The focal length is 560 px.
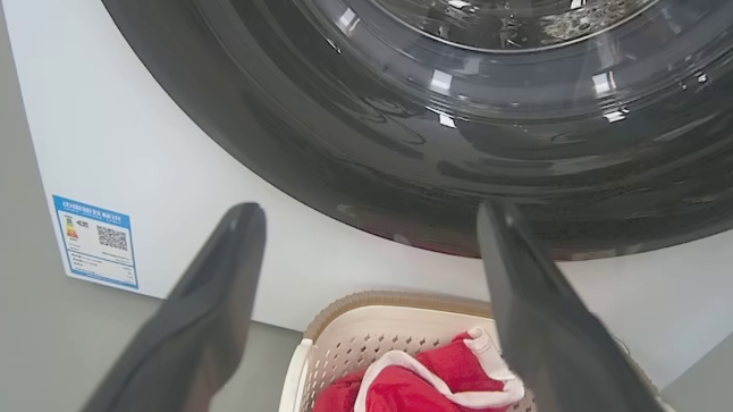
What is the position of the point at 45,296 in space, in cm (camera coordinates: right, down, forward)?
(-32.3, 9.1, 57.5)

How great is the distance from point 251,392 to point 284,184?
0.814 feet

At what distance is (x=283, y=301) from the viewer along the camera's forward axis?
54.5cm

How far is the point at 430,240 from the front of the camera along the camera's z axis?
41.8cm

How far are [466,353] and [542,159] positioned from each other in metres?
0.207

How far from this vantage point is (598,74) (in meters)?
0.359

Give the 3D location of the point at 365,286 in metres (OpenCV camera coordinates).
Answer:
(0.000, 0.070, 0.509)

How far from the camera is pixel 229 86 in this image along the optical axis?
345mm

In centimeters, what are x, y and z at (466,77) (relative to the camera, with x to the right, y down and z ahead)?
(6.9, -8.8, 37.3)

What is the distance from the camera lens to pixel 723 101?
32.3 cm

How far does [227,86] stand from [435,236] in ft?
0.598

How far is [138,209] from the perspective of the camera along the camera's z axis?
1.605 feet

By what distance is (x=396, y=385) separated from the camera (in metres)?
0.467

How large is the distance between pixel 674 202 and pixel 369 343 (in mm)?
271

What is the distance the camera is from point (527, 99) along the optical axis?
0.373 meters

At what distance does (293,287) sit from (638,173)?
0.312 m

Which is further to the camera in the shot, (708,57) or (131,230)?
(131,230)

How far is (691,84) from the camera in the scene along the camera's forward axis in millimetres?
334

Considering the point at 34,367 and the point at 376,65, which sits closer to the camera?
the point at 376,65

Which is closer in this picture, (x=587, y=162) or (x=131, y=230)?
(x=587, y=162)

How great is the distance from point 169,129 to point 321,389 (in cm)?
25.8
